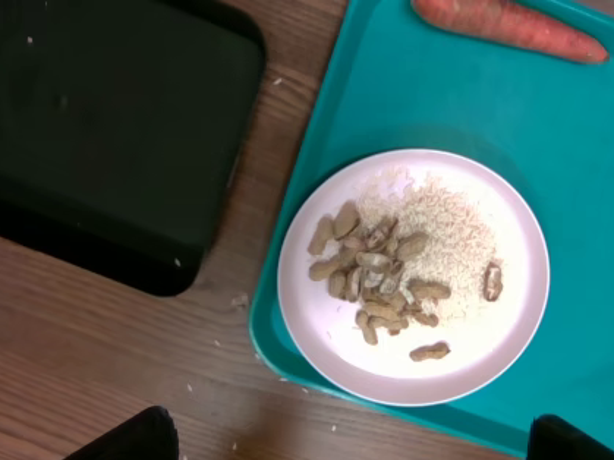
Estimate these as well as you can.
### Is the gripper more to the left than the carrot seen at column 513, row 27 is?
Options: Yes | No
Yes

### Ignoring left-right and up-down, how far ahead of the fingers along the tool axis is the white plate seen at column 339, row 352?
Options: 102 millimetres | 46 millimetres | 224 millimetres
224 millimetres

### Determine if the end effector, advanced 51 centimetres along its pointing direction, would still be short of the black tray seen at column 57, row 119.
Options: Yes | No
No

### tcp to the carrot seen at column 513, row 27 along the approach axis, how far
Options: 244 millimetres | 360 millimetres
244 millimetres

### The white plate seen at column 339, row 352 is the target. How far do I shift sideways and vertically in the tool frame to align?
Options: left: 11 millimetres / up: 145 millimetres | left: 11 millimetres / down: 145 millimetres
left: 11 millimetres / down: 145 millimetres

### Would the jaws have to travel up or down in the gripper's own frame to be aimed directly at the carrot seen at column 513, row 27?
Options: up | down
up

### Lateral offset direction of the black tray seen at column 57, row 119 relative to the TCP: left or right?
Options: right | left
left

